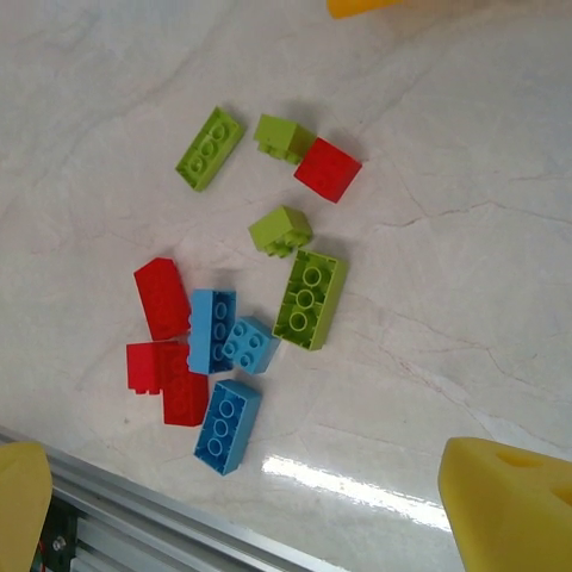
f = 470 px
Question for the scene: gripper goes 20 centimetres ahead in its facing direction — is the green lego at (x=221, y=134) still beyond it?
yes
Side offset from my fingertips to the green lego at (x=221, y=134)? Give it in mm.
15 millimetres to the left to line up with the green lego at (x=221, y=134).
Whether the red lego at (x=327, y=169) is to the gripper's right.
yes
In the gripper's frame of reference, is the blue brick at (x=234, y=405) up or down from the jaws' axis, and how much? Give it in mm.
The up/down offset of the blue brick at (x=234, y=405) from the tool axis, in the tool frame, is 159 millimetres down.
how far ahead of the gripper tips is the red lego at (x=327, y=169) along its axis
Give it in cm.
Looks like 24.9 centimetres.
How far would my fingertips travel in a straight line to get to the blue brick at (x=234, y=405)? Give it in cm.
The fingertips are 25.9 centimetres from the blue brick at (x=234, y=405).
